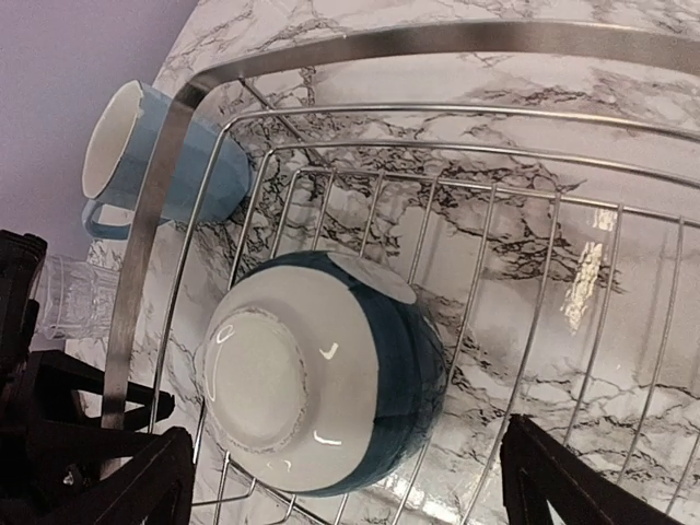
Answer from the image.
<question>Nudging the light blue mug sideways with fingers on its left side in the camera's view: away from the gripper or toward the gripper?
Options: toward the gripper | away from the gripper</question>
<answer>toward the gripper</answer>
<question>Which direction, left or right, would the light blue mug travel in this view if relocated farther from the gripper on the same side?
Options: right | left</question>
<answer>left</answer>
